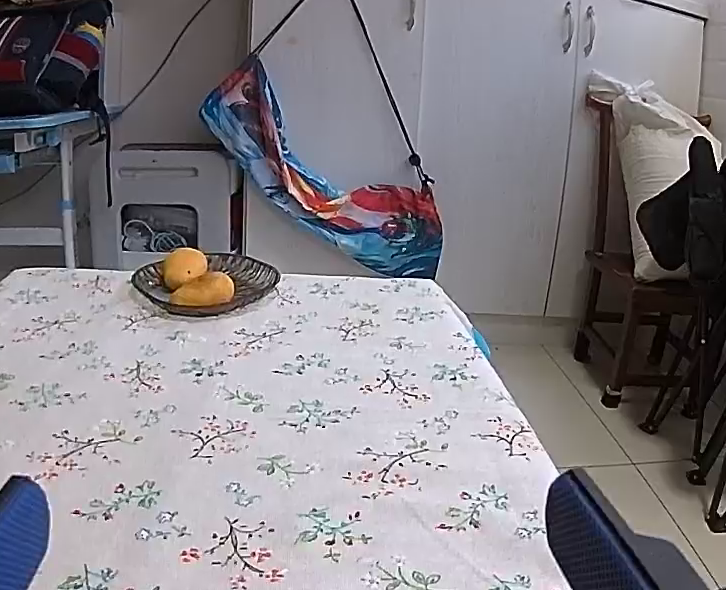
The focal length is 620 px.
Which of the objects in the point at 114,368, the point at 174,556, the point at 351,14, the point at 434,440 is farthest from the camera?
the point at 351,14

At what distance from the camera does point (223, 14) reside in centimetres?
149.8

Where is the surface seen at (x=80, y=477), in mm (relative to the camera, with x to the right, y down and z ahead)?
(-166, 109, 327)

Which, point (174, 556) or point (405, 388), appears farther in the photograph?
point (405, 388)

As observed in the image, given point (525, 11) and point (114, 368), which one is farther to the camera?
point (525, 11)

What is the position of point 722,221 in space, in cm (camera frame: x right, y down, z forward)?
(69.6, -14.3, 103.6)

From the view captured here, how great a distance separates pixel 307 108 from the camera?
54.13 inches

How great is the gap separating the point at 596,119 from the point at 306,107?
733 millimetres

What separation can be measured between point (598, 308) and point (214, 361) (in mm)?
1322

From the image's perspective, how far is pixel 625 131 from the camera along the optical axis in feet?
4.59

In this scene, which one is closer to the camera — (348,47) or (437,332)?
(437,332)

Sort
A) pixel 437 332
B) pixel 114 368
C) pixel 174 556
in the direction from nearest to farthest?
pixel 174 556 → pixel 114 368 → pixel 437 332

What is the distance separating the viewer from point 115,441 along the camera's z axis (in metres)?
0.37

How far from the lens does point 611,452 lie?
1183 mm

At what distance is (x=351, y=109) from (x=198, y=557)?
4.088 feet

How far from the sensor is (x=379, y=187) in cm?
144.0

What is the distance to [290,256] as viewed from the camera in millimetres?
1480

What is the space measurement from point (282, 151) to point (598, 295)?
2.942 feet

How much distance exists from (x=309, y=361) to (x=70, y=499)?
240 millimetres

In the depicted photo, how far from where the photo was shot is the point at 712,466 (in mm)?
1121

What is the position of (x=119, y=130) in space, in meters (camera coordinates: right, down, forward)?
(-0.664, -0.461, 1.565)

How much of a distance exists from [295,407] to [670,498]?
934 mm

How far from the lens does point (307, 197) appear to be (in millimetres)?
1396
